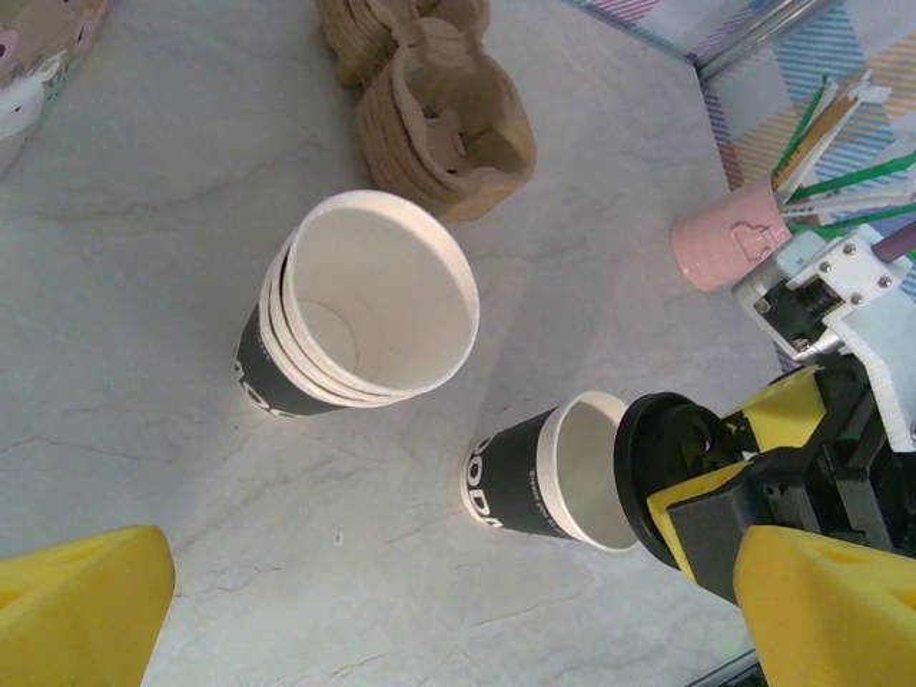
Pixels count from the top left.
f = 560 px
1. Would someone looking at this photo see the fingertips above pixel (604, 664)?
Yes.
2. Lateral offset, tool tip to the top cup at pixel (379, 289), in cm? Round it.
About 4 centimetres left.
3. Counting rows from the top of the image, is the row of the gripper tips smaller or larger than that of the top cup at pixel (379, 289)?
The row number is larger for the gripper tips.
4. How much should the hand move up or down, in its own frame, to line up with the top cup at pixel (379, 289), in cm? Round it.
Move 3 centimetres down.
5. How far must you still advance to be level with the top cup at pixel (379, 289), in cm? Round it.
Approx. 21 centimetres.
